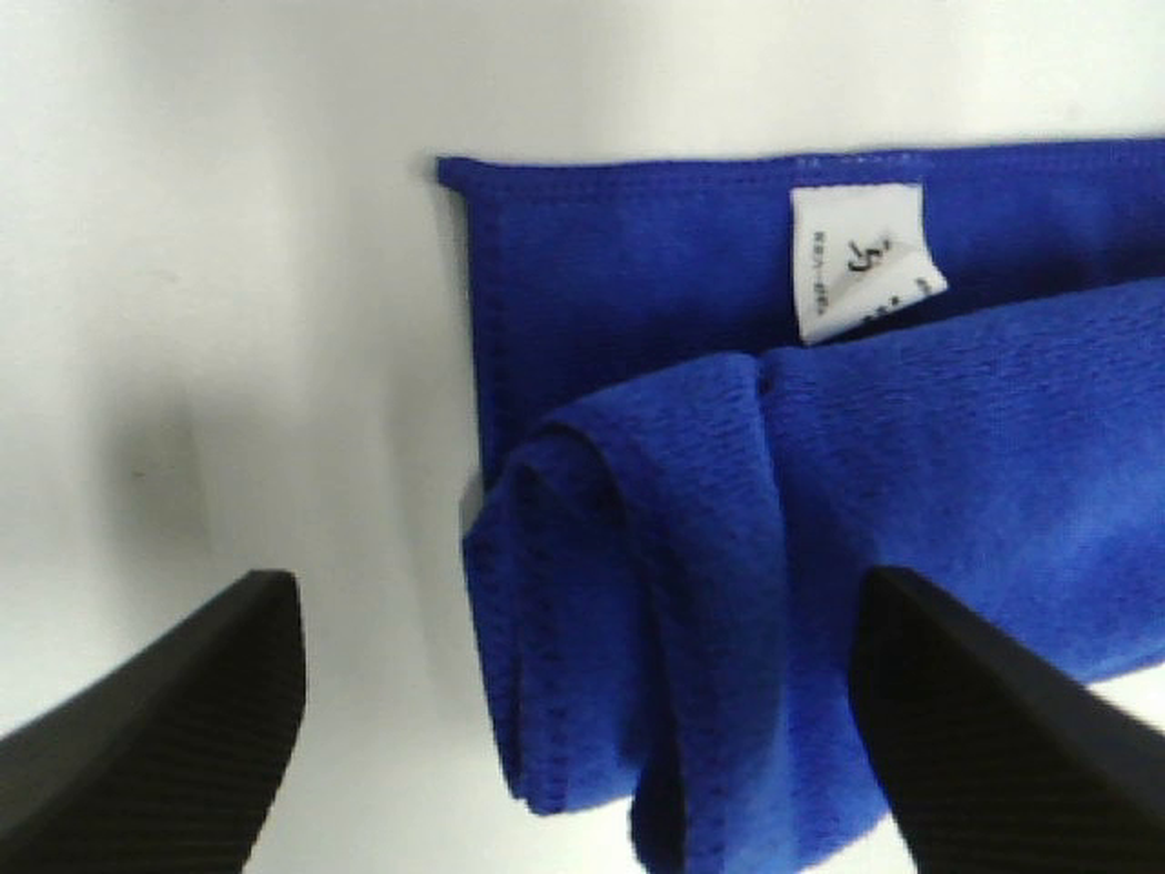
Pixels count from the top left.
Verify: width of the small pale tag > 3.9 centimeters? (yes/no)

No.

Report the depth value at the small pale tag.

Around 16 centimeters.

